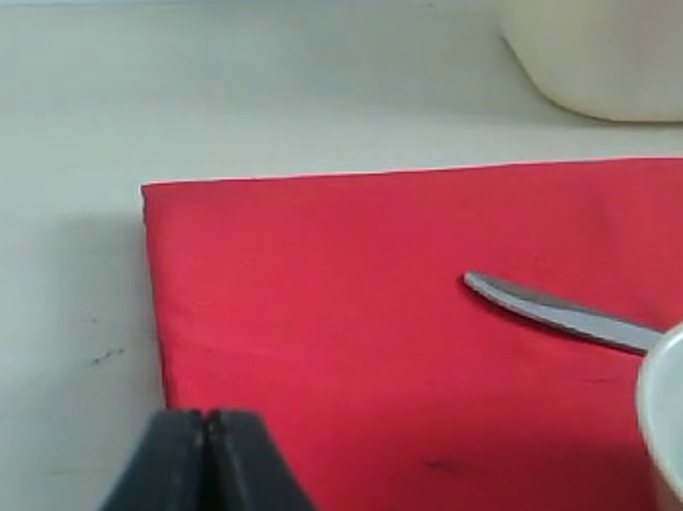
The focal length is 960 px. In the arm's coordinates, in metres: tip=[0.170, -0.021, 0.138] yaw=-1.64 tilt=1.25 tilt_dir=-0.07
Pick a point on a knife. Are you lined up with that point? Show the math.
Knife: pixel (557, 313)
Going straight down, the gripper lands: below the picture
Gap right in the picture ~ 0.134 m
Gap up in the picture ~ 0.191 m
Picture right, in the arm's axes = (cos(yaw), sin(yaw)) = (cos(-1.64), sin(-1.64)) = (-0.069, -0.998)
Picture up, in the arm's axes = (-sin(yaw), cos(yaw)) = (0.998, -0.069)
Move = gap right * picture right + gap up * picture up = 0.134 * (-0.069, -0.998) + 0.191 * (0.998, -0.069) = (0.181, -0.147) m
Goal = tip + move = (0.170, -0.021) + (0.181, -0.147) = (0.351, -0.168) m
Length of the move = sqrt(0.181**2 + (-0.147)**2) = 0.233 m
Lined up (within 0.02 m)? 0.233 >= 0.02, so no
